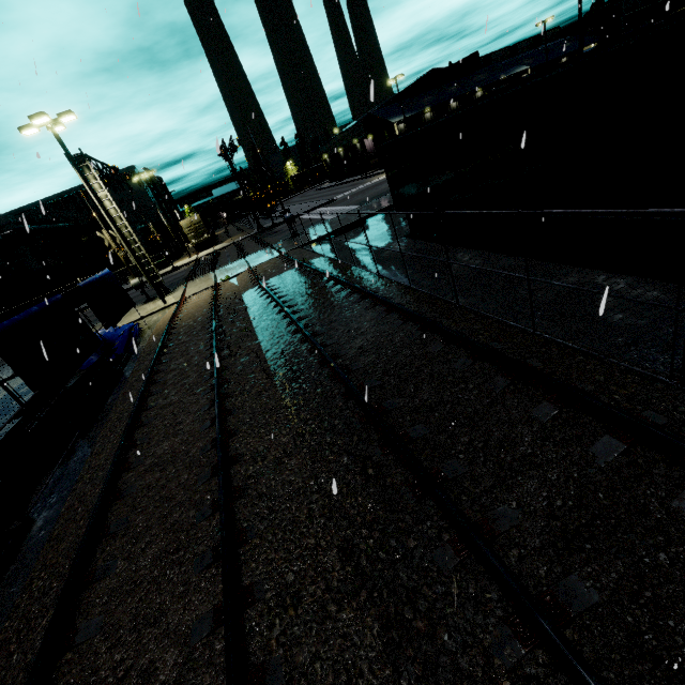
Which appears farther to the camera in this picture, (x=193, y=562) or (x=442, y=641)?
(x=193, y=562)

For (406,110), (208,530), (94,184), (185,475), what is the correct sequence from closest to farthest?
1. (208,530)
2. (185,475)
3. (94,184)
4. (406,110)

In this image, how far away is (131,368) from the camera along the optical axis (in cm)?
1242

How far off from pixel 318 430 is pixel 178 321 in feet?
40.1

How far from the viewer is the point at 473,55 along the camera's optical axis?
54.7 metres

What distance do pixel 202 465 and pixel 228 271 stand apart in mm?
18866

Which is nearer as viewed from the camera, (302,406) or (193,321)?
(302,406)

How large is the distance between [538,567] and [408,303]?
6.19 meters

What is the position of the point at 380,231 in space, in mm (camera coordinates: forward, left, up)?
(18688, -2073, 6044)

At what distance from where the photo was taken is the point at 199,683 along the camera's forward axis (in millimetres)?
3084

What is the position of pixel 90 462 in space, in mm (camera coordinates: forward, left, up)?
(7414, 5456, -2607)

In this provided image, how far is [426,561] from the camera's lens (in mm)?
3301

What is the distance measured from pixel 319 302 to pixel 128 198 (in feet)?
228

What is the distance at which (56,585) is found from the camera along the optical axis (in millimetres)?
4664

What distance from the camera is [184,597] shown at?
3850 mm

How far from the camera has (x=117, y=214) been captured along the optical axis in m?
20.4

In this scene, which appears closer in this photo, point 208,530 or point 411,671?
point 411,671

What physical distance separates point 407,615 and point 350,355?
185 inches

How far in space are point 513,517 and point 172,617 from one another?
3.74 meters

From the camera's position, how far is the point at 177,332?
13.8 metres

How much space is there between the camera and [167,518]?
502 centimetres

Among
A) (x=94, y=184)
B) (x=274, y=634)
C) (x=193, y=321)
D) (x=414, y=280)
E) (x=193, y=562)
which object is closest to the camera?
(x=274, y=634)

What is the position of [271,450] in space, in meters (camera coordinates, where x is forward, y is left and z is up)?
(5.57, 1.16, -1.75)
